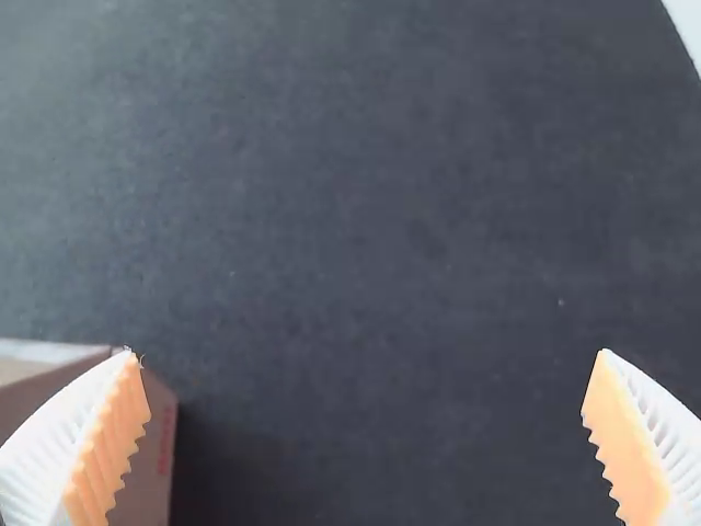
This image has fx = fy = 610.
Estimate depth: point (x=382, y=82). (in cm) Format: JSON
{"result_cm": 48.0}

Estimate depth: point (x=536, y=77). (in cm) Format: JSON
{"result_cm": 47.6}

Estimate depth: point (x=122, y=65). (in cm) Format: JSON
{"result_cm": 52.7}

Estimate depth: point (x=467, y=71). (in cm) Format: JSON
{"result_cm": 48.2}

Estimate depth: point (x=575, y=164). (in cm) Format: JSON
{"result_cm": 42.7}

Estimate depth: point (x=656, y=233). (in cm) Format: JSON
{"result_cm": 39.4}

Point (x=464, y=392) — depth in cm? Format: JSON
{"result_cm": 35.0}

